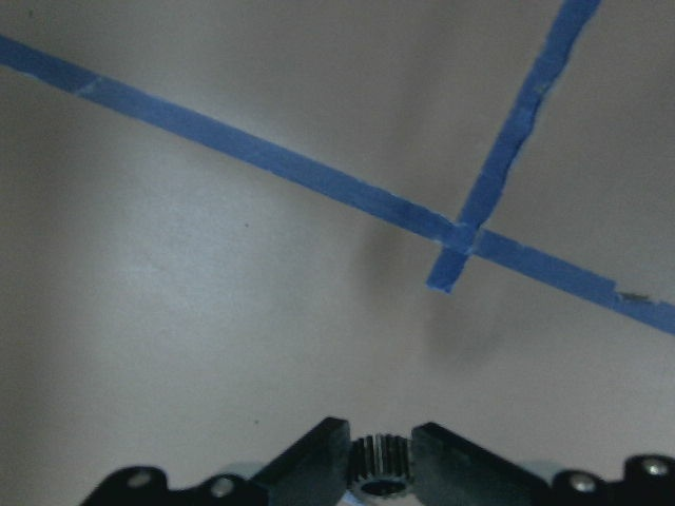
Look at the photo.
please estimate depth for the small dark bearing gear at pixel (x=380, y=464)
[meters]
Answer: 0.144 meters
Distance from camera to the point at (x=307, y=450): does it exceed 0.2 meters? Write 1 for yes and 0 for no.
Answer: 0
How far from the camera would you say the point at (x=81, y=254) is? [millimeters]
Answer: 194 millimeters
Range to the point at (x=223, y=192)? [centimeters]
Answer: 17.7 centimeters
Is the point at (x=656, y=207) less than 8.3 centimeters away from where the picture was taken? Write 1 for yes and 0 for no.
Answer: 0
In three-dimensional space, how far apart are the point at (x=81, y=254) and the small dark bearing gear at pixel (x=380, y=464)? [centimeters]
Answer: 13.9 centimeters
